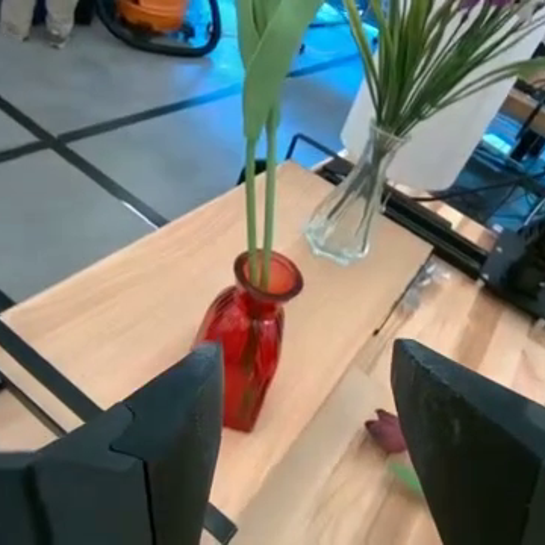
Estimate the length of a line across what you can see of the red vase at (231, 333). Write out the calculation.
Physical span ≈ 4.5 cm
Opposite edges: (202, 324), (278, 348)
Span in the image = √((278 - 202)² + (348 - 324)²) = 80 px
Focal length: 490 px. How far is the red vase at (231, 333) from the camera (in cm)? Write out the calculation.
Distance from the camera = focal length · physical span / span in the image = 490 · 4.5 / 80 = 27.6 cm
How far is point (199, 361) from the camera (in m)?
0.093
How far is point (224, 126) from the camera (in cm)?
281.3
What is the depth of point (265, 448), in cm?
30.3
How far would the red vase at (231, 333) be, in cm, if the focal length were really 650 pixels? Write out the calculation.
Distance from the camera = focal length · physical span / span in the image = 650 · 4.5 / 80 = 36.6 cm
